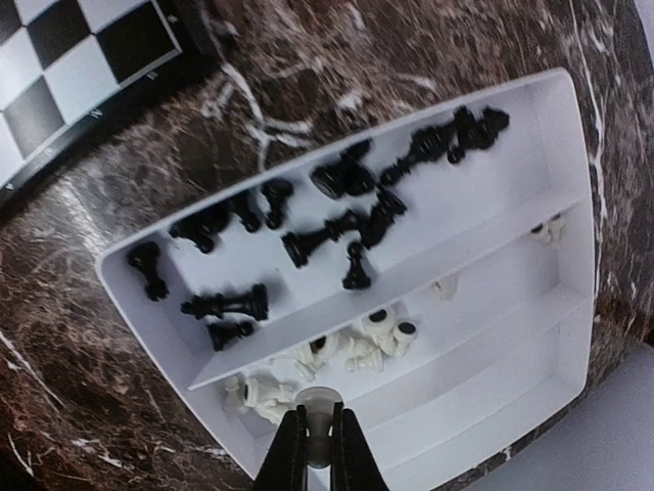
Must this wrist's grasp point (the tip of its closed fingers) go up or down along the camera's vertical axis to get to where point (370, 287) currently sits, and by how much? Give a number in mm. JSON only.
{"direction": "up", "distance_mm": 30}

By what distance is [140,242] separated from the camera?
0.162 metres

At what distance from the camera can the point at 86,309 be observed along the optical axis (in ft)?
0.559

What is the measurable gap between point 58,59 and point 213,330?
0.160m

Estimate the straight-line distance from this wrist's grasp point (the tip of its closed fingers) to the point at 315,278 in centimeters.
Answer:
10.1

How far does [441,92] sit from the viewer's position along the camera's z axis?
175mm

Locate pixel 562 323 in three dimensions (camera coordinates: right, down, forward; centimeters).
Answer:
(20.5, 6.5, 23.9)

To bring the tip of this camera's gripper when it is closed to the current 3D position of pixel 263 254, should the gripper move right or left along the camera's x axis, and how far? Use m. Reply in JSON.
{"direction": "left", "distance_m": 0.028}

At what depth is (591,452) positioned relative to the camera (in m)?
0.291

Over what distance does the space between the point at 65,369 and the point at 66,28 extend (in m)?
0.199

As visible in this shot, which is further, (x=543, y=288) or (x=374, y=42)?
(x=543, y=288)

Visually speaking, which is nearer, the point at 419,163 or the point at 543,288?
the point at 419,163

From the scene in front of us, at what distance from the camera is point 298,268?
16.9 cm

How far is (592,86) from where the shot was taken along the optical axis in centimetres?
19.1

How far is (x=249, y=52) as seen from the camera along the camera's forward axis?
152 mm

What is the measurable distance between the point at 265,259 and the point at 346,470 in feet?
0.420

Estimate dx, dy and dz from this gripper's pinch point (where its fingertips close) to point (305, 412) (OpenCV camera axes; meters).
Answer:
(-0.004, -0.005, -0.003)

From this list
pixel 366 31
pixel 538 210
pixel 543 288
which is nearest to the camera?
pixel 366 31

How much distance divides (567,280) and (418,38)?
202 mm

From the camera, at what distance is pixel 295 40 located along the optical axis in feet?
0.504

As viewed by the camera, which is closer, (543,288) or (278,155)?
(278,155)

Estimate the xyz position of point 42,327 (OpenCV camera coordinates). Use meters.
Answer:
(-0.171, 0.051, 0.167)

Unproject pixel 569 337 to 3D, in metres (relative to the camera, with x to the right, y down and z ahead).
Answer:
(0.211, 0.076, 0.234)

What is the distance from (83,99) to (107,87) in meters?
0.014

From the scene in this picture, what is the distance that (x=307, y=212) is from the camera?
17.7 centimetres

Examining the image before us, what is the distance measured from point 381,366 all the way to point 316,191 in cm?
11.5

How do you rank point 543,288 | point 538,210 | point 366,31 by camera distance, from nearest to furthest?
point 366,31 → point 538,210 → point 543,288
